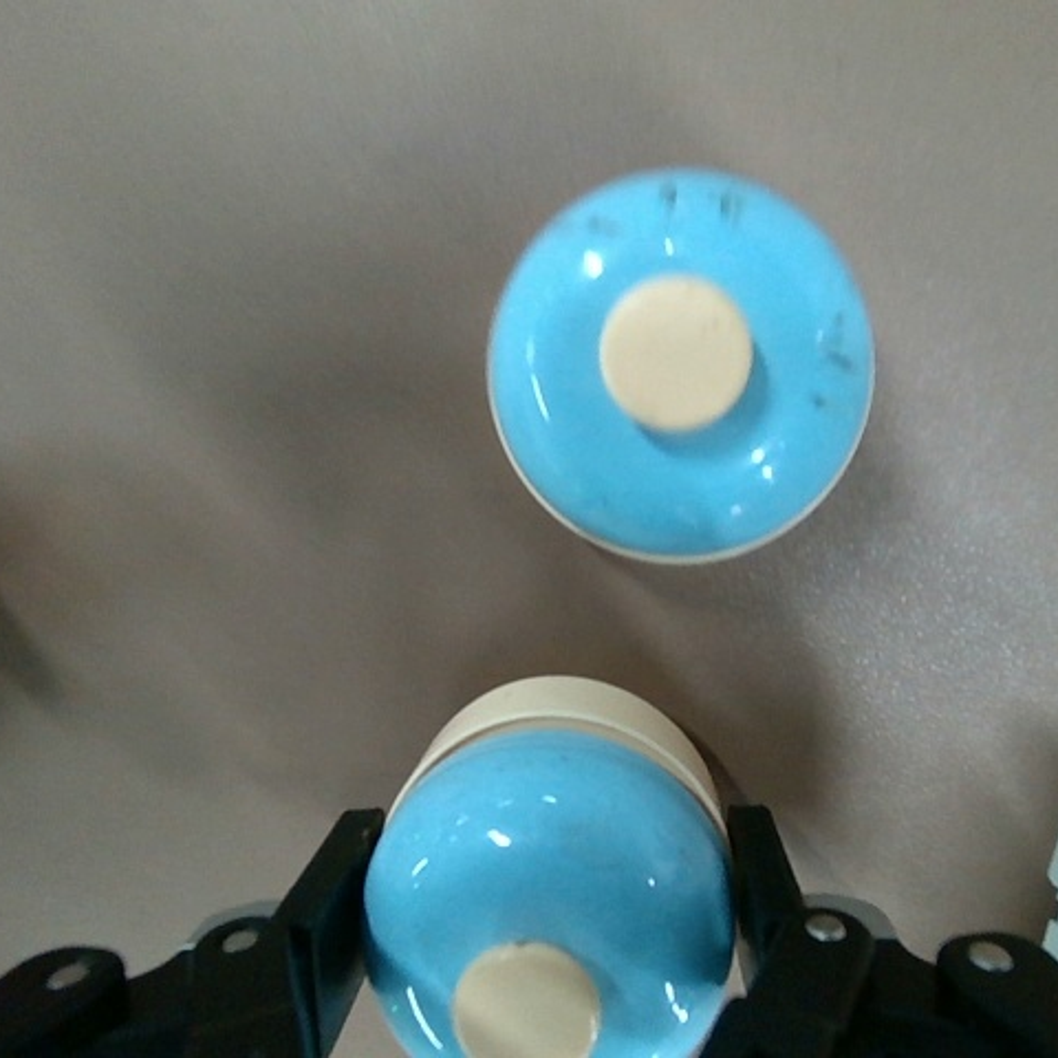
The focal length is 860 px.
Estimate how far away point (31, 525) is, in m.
0.167
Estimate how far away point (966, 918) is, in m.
0.159
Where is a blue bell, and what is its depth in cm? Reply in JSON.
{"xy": [549, 851], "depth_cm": 11.7}
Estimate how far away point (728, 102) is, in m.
0.144
